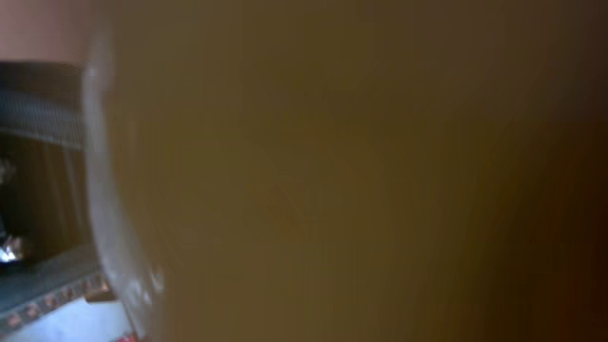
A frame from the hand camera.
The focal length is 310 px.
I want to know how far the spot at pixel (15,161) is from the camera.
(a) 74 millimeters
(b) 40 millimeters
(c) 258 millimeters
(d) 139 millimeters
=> a
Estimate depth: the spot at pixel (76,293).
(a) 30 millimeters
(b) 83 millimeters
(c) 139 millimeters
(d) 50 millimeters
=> b
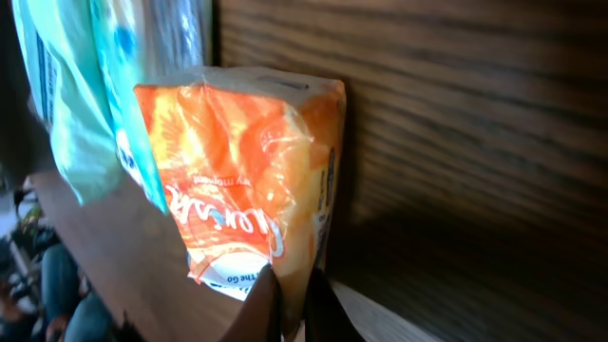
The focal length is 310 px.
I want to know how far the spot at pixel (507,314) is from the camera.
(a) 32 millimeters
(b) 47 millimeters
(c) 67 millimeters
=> c
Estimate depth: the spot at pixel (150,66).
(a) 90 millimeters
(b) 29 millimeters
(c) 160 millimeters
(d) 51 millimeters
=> a
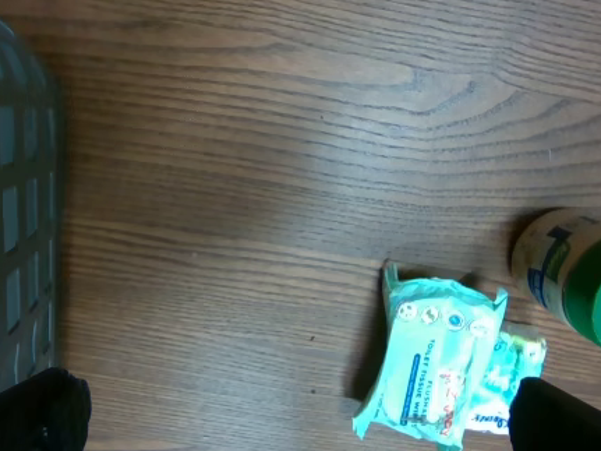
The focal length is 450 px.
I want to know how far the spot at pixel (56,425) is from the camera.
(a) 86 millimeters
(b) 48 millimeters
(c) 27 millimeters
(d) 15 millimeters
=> a
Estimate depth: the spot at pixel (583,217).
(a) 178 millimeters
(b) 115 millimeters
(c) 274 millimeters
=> c
